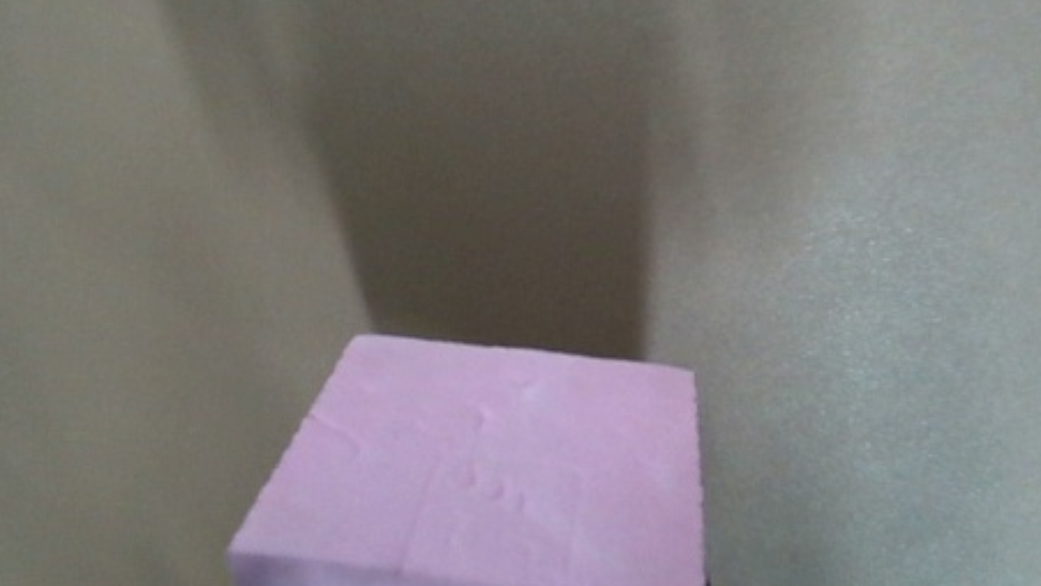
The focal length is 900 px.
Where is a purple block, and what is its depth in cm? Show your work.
Location: (465, 554)
Edges: (234, 577), (702, 577)
Span in the image = 702 - 234 = 468 px
True span: about 6.3 cm
Distance from the camera = focal length * true span / span in the image = 900 * 6.3 / 468 = 12.1 cm
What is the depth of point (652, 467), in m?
0.138
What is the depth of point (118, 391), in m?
0.251
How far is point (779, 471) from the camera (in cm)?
21.9
